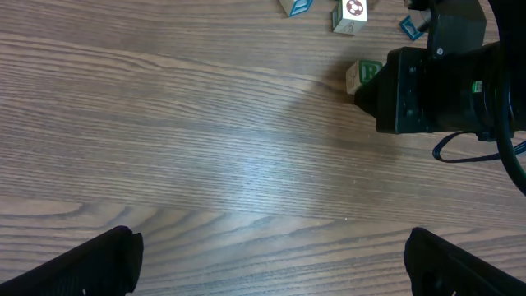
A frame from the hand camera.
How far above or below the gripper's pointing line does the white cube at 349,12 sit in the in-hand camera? 7.8 centimetres up
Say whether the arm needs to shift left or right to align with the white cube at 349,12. right
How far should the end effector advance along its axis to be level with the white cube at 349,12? approx. 27.3 centimetres
